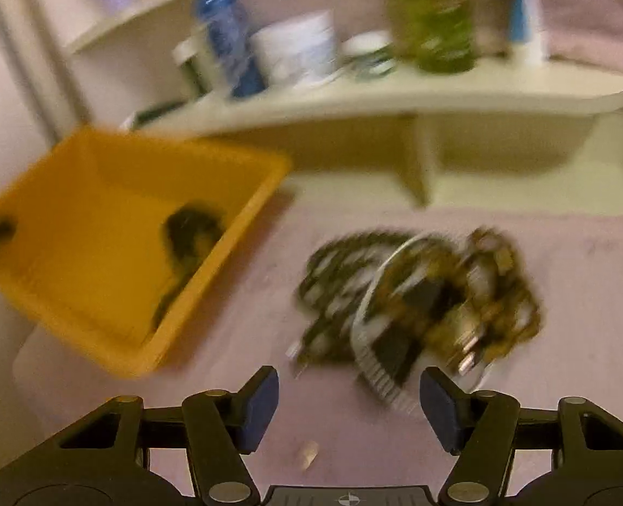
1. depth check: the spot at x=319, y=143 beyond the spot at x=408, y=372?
Yes.
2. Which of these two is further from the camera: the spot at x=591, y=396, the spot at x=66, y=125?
The spot at x=66, y=125.
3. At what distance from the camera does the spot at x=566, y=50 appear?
23.8 cm.
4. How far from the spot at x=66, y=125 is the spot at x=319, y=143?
38.6 cm.
